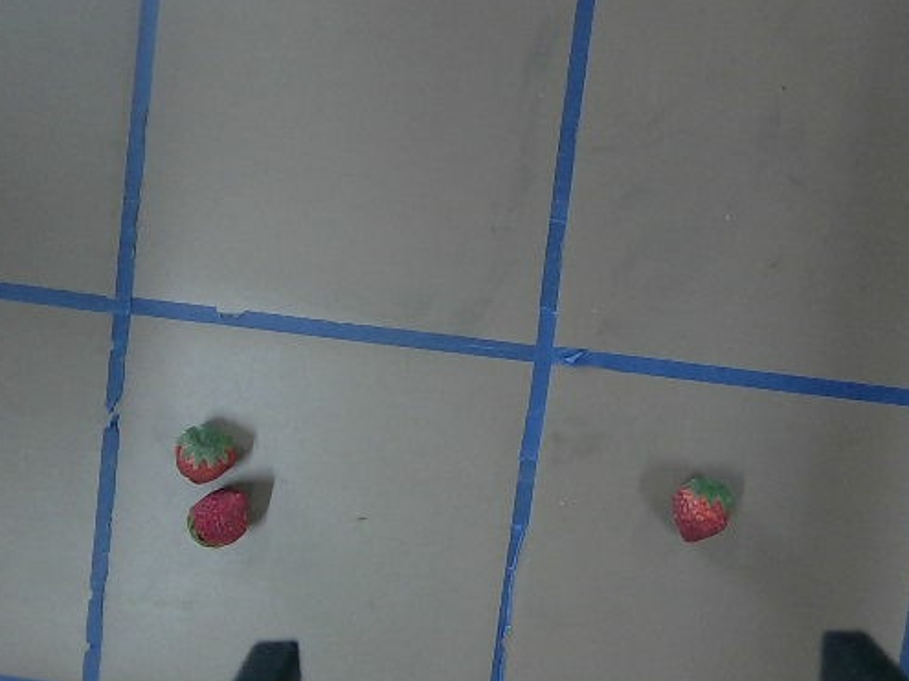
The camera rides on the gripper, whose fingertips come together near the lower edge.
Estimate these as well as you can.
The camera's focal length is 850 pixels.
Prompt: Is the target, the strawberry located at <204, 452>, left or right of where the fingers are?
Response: left

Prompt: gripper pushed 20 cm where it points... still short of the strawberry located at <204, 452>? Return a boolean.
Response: true

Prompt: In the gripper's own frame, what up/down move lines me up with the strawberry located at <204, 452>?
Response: 3.1 cm down

